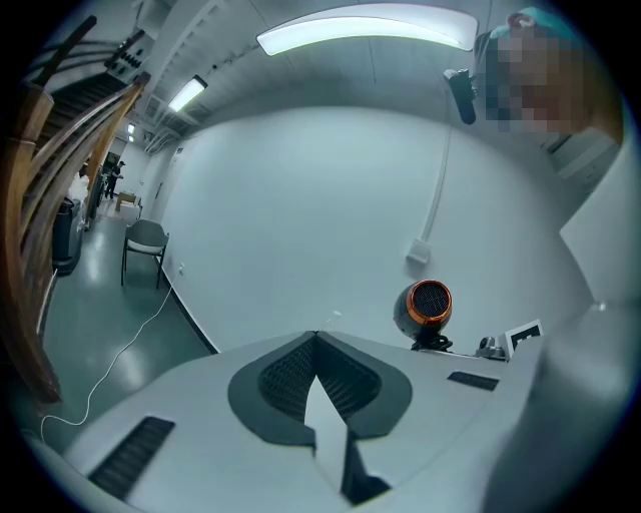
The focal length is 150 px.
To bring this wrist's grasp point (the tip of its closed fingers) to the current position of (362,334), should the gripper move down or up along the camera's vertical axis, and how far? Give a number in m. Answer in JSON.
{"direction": "down", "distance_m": 0.319}

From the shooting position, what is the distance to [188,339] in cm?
101.7

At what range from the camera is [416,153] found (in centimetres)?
64.9

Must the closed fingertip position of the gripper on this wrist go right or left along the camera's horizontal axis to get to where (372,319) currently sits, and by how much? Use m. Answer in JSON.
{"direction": "right", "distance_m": 0.235}

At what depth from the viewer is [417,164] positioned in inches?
25.39

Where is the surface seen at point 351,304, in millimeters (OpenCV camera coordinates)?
(148, 229, 695)

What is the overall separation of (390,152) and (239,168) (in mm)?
1144

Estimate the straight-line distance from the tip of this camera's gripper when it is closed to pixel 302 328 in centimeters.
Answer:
73.7

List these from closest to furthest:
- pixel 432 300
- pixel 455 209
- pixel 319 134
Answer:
pixel 432 300, pixel 455 209, pixel 319 134

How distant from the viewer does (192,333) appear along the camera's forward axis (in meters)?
1.099

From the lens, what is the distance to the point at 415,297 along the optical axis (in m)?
0.176

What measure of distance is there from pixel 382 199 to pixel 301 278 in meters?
0.573

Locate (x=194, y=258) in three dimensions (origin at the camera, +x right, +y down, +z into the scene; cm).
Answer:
(-116.7, 1.6, 117.8)

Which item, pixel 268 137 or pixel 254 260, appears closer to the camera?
pixel 254 260

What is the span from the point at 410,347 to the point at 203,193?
2.031m

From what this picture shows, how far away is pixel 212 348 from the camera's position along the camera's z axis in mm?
1010

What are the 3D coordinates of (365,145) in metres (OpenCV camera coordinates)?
(0.263, -0.646, 0.749)

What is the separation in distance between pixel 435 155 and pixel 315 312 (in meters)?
1.062

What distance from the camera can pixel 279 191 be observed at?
0.905 metres

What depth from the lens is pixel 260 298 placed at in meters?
0.870

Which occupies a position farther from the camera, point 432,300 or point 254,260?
point 254,260

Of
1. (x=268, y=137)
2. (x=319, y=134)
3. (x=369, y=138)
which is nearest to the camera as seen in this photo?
(x=369, y=138)

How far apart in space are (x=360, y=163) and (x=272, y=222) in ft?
2.014

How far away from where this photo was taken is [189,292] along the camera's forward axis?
1.174 m

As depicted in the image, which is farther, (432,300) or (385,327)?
(385,327)

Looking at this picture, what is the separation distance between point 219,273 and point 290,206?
2.428 feet

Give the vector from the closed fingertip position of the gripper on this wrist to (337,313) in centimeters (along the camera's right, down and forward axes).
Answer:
(5.6, 15.9, 43.2)
